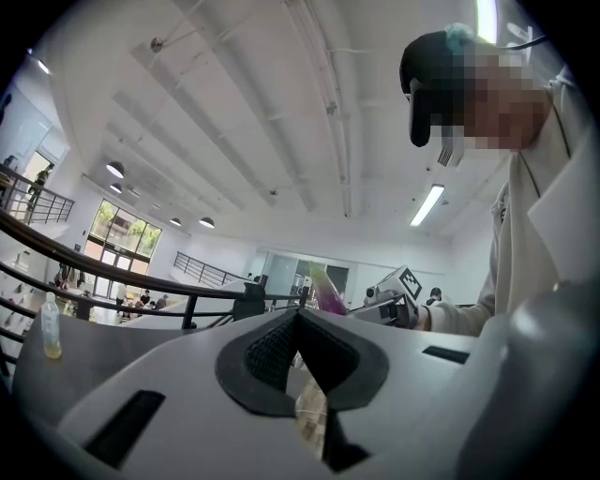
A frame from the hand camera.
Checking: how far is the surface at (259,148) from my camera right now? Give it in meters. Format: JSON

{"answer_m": 2.79}

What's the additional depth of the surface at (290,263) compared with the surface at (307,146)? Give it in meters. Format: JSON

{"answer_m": 3.43}

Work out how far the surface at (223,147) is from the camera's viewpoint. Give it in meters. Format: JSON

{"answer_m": 2.83}

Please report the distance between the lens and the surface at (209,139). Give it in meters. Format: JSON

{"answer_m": 2.50}

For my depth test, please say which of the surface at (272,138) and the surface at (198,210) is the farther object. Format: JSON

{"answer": "surface at (198,210)"}

